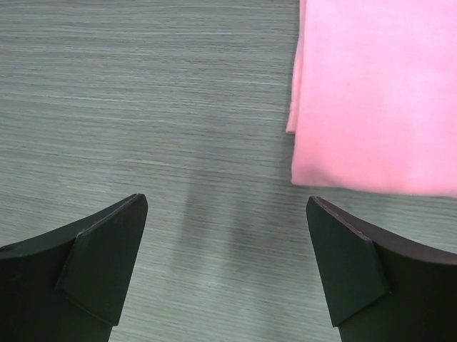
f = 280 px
Is the gripper pointing at the pink cloth at <373, 117> tightly enough, meaning within 1.8 inches? Reply YES or NO.
NO

Determine the axial distance between the fingertips and the pink cloth at <373, 117>.
approximately 2.5 inches

